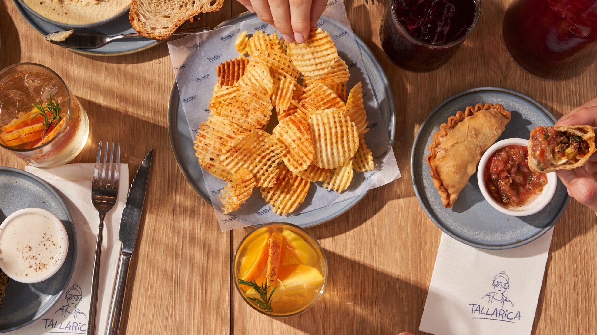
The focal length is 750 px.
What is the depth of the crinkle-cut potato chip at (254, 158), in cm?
73.1
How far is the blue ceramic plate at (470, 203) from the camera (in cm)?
75.1
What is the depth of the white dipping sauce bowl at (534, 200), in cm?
71.4
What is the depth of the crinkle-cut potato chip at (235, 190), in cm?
73.1
